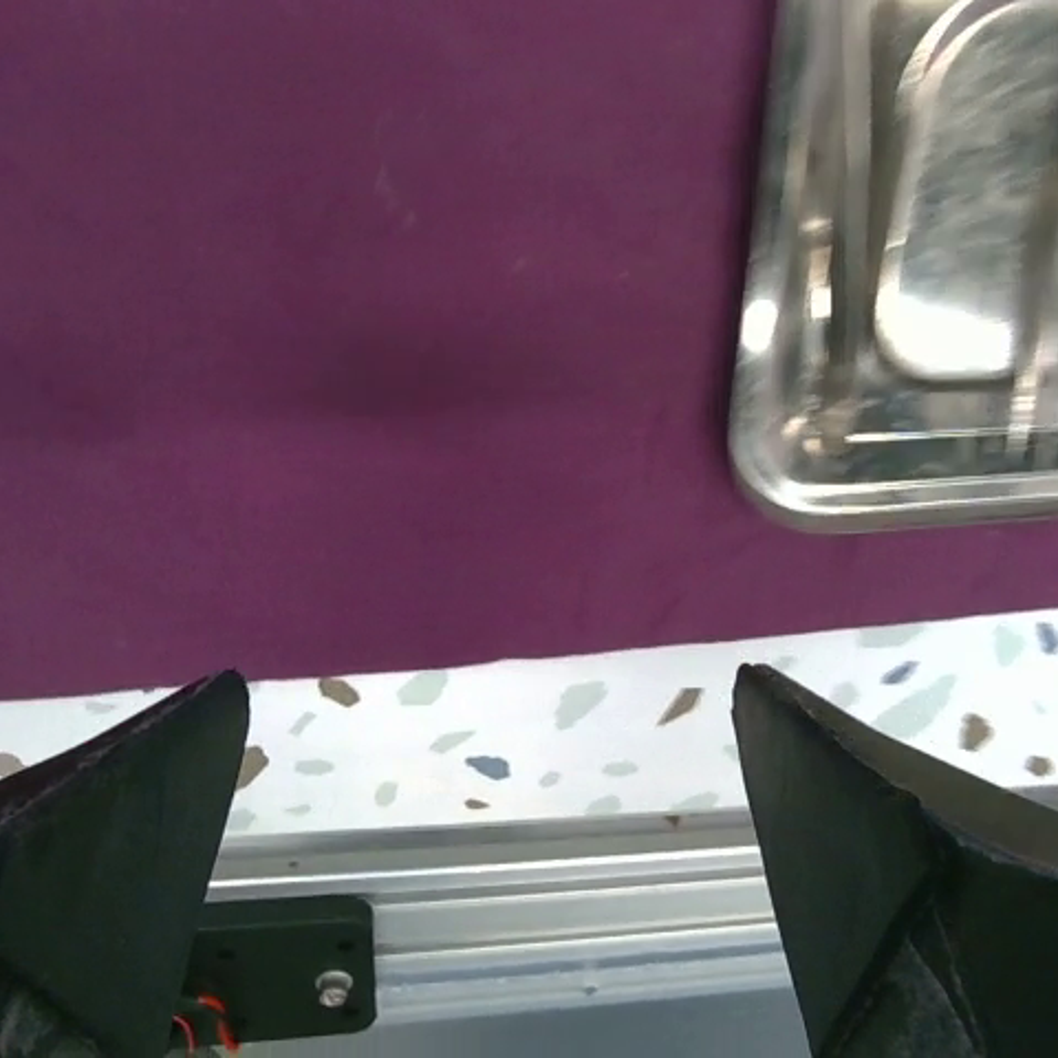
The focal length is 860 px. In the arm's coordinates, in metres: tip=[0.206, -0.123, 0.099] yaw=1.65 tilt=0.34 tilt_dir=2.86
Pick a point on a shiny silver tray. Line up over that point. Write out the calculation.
Shiny silver tray: pixel (988, 318)
Spot straight below the gripper: (463, 463)
Error right in the picture ≈ 0.137 m
Error up in the picture ≈ 0.035 m
Picture right, in the arm's axes = (cos(yaw), sin(yaw)) = (cos(1.65), sin(1.65)) = (-0.079, 0.997)
Picture up, in the arm's axes = (-sin(yaw), cos(yaw)) = (-0.997, -0.079)
Move = error right * picture right + error up * picture up = 0.137 * (-0.079, 0.997) + 0.035 * (-0.997, -0.079) = (-0.046, 0.134) m
Target = tip + move = (0.206, -0.123) + (-0.046, 0.134) = (0.160, 0.011) m
Length of the move = sqrt((-0.046)^2 + 0.134^2) = 0.142 m
Already lined up (within 0.02 m)? 0.142 >= 0.02, so no
